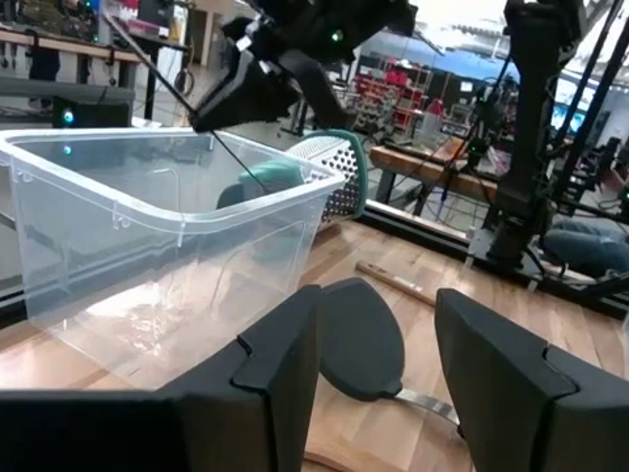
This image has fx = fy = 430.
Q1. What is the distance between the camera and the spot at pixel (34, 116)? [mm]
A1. around 3168 millimetres

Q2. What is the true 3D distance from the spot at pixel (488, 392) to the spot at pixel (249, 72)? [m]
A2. around 0.315 metres

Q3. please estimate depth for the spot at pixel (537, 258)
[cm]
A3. around 70.1 centimetres

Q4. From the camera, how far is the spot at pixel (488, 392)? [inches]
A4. around 3.0 inches

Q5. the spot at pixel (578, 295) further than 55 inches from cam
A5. no

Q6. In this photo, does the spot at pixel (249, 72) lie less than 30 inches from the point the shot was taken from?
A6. yes

